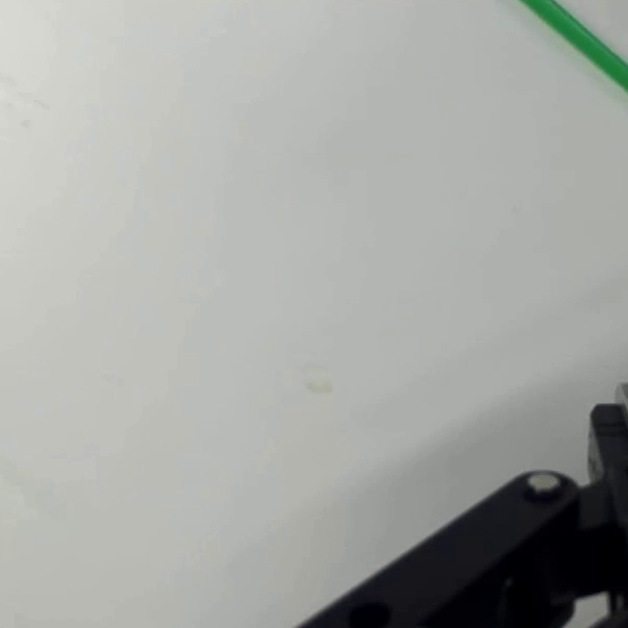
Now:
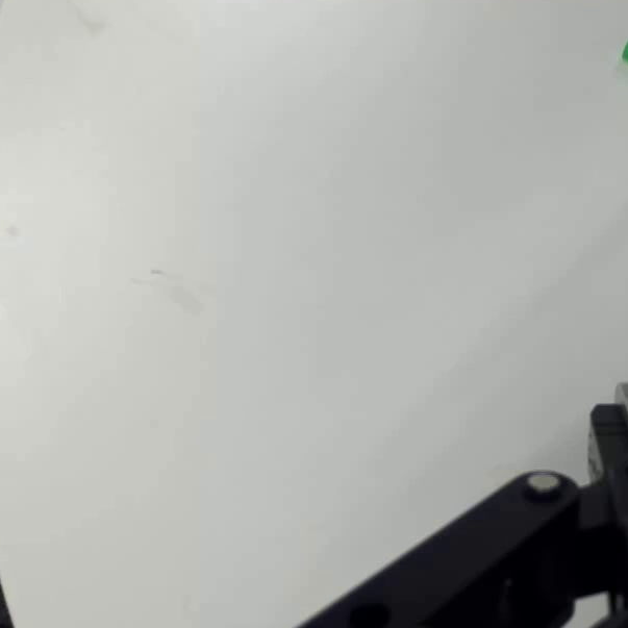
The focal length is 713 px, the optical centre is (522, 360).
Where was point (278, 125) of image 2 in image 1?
out of view
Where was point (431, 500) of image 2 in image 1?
[236, 381]
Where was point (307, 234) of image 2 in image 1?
[157, 77]
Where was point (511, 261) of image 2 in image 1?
[361, 161]
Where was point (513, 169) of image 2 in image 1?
[381, 68]
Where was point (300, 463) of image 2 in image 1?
[106, 311]
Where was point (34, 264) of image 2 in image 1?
out of view
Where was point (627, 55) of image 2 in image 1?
out of view
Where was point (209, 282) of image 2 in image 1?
[44, 98]
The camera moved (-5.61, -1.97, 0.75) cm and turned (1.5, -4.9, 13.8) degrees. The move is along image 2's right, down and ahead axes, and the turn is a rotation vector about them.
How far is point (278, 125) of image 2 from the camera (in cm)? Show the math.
Same point in image 1: out of view, so can't triangulate
Estimated depth ≈ 28.6 cm
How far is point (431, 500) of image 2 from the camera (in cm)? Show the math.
Same point in image 1: (236, 381)
Lens distortion: small
With the camera's turn undone = (236, 381) rotated by (-1.5, 4.9, -13.8) degrees = (318, 457)
Shift in x = 318 - 431 = -113 px
Pixels from centre = 318 - 522 = -204 px
Depth = (focal length · move right - pixels from centre · move ahead) / shift = (713 · (-5.61) - (-204) · 0.75) / (-113) = (-3999.93 - (-153)) / (-113) = -3846.93 / (-113) = 34.0 cm
